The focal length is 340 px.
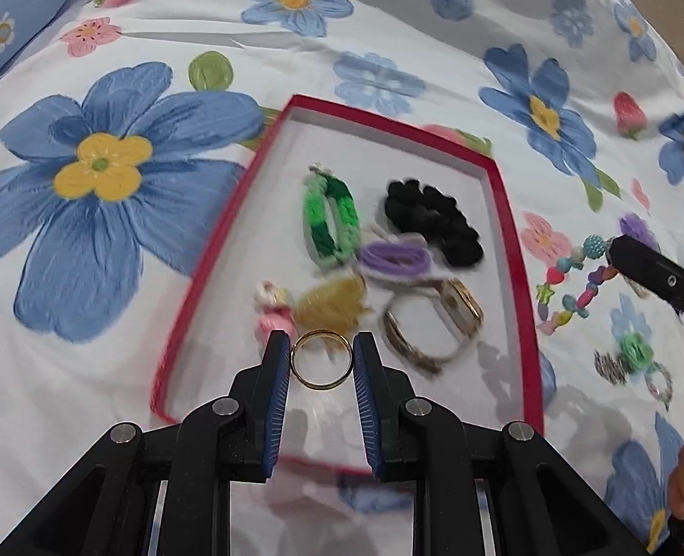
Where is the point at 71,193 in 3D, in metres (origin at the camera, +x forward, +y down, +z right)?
(0.188, -0.059, -0.197)

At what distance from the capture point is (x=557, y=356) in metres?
0.235

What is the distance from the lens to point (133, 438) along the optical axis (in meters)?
0.066

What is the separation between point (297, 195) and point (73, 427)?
8.47 inches

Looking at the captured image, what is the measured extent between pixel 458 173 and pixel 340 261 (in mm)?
185

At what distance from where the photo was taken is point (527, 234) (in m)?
0.306

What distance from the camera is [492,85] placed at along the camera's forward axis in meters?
0.430

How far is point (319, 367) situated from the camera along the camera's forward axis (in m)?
0.189

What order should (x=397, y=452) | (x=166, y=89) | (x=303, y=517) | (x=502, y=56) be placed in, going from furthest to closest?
(x=502, y=56), (x=166, y=89), (x=303, y=517), (x=397, y=452)

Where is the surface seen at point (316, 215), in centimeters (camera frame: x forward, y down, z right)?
(23.6, -4.3, -1.7)

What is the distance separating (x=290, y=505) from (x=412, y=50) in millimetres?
503

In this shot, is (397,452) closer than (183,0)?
Yes

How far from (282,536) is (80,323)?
0.519 ft

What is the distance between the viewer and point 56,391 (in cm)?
12.4

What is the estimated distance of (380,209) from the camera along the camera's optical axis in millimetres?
268

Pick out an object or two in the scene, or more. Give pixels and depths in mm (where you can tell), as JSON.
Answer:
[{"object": "green bracelet", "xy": [328, 218]}, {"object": "gold ring", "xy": [323, 382]}, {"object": "black scrunchie", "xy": [434, 221], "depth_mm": 252}, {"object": "pink charm", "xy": [273, 310], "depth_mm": 197}, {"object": "purple hair tie", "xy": [395, 260]}, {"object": "watch", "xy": [439, 324], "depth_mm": 225}]

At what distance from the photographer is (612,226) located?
1.256 feet

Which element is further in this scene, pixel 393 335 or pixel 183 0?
pixel 183 0
